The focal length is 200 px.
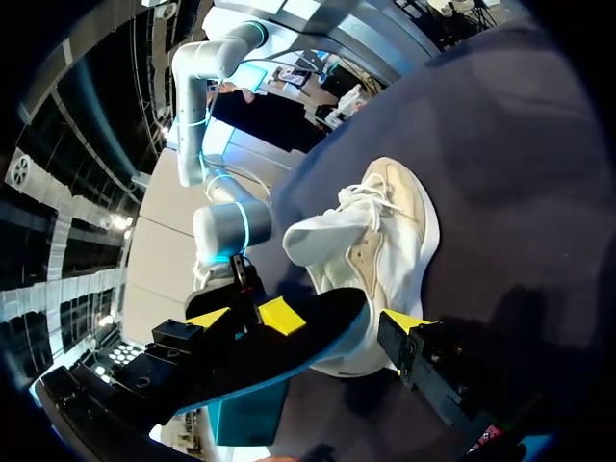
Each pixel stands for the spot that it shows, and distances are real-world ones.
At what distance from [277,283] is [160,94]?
7.213 m

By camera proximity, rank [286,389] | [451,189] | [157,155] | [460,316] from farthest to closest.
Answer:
[157,155]
[286,389]
[451,189]
[460,316]

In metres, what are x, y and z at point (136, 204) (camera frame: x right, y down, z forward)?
(-6.079, -1.120, 5.330)

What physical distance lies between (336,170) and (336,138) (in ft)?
0.482

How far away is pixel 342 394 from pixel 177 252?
2.225m

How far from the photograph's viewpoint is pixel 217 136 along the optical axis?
5.475ft

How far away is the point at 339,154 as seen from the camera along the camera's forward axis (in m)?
0.510

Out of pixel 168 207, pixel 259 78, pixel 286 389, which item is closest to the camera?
pixel 286 389

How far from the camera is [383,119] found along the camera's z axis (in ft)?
1.228

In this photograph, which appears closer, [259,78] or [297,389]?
[297,389]

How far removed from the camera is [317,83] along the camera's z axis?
7.684 ft

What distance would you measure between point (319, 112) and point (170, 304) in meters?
3.047

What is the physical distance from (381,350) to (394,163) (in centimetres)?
22.4

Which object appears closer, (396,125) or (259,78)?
(396,125)

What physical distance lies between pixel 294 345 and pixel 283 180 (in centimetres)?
86.7

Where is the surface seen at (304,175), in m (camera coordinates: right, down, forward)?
(-0.006, -0.211, 0.692)

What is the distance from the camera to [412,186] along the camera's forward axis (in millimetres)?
216

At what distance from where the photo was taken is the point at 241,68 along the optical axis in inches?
56.69

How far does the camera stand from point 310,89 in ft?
8.059

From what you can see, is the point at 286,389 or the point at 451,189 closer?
the point at 451,189

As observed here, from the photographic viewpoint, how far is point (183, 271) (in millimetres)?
1947

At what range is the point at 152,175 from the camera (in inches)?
65.35

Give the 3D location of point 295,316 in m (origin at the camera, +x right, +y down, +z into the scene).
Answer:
(-0.009, 0.070, 0.167)
